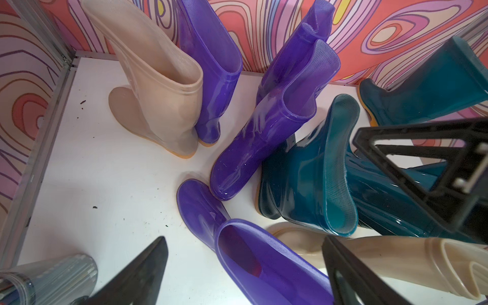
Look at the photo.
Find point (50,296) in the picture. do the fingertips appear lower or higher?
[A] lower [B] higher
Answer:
B
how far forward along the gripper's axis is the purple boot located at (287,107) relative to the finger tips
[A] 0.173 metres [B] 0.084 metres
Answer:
A
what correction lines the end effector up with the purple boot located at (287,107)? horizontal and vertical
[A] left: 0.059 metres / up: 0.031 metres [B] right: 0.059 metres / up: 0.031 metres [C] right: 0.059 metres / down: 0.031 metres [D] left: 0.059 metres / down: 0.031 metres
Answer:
B
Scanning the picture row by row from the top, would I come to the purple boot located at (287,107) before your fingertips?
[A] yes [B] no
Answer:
A
